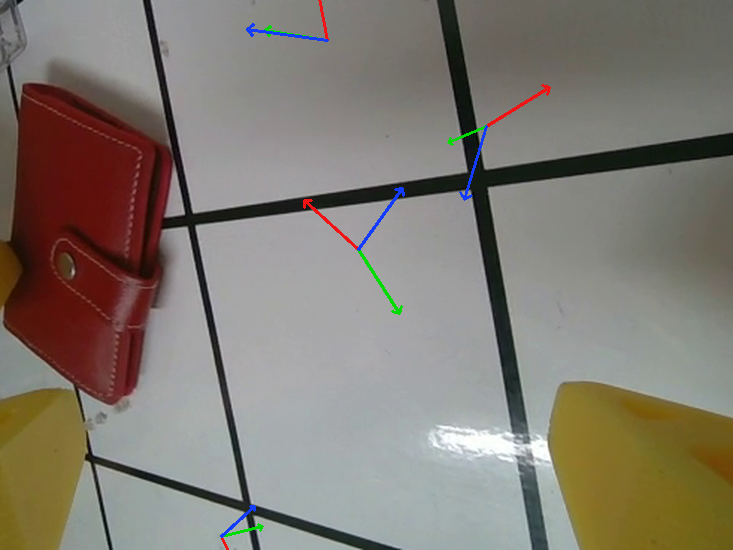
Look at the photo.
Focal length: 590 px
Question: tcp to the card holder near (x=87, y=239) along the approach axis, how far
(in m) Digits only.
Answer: 0.111

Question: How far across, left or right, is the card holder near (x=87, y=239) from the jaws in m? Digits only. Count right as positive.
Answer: -0.078

